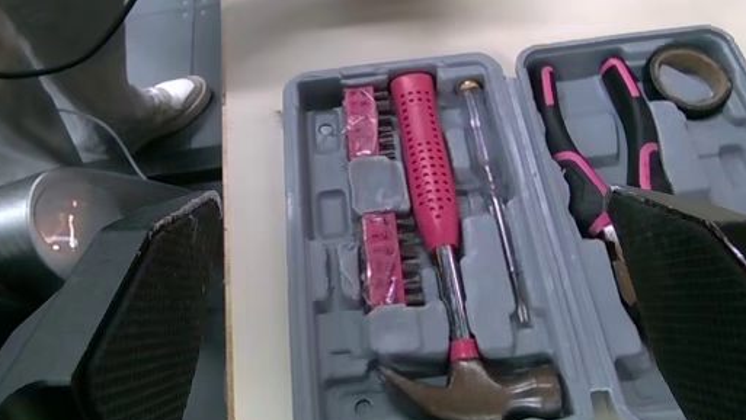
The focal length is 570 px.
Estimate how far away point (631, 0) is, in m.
0.351
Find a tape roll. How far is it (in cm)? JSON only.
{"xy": [684, 58], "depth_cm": 30.9}
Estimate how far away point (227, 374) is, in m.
0.261
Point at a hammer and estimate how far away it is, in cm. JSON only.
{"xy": [473, 397], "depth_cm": 23.1}
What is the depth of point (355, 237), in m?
0.277
